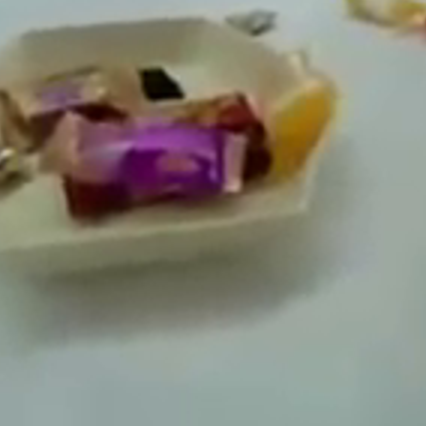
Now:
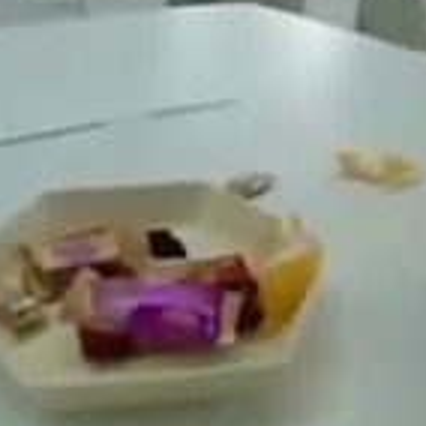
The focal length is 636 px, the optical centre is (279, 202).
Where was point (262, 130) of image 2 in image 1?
out of view
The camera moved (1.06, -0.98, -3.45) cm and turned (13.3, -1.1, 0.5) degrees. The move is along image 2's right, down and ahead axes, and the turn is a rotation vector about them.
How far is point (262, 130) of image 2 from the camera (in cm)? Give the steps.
Same point in image 1: out of view, so can't triangulate
Depth by eye ≈ 62.5 cm
